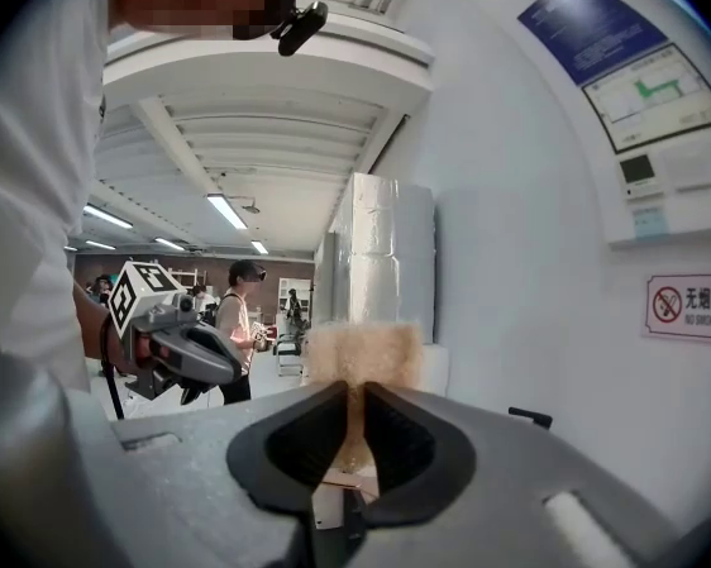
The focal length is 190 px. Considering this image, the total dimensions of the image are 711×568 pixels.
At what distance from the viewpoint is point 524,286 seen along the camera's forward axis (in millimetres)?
431

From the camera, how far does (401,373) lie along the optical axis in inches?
4.43

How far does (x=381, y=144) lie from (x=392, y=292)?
1430 millimetres

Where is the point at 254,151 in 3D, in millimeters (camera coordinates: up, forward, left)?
(1459, 1709, 1108)

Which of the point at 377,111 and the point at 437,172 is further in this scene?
the point at 377,111

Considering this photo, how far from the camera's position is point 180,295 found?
0.205 meters

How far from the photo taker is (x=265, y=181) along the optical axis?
7.552ft

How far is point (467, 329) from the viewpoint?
0.619 m

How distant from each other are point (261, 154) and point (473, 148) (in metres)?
2.142

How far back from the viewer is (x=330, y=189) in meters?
2.542

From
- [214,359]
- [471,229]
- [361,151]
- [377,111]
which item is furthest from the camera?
[361,151]

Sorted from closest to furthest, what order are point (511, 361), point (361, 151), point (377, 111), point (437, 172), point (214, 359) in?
point (214, 359) → point (511, 361) → point (437, 172) → point (377, 111) → point (361, 151)

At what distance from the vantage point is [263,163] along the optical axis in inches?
76.51

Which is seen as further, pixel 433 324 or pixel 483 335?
pixel 433 324

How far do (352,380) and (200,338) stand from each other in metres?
0.223

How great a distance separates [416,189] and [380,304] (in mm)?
533

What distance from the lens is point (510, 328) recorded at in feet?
1.516

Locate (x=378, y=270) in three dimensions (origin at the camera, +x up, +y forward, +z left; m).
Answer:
(0.052, 0.702, -0.087)

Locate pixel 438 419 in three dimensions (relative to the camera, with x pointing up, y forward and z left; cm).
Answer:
(-5.5, 6.4, -3.3)

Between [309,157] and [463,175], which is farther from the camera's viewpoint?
[309,157]

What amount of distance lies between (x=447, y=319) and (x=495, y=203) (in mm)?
471

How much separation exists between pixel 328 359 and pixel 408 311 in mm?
650

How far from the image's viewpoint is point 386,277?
0.708 m
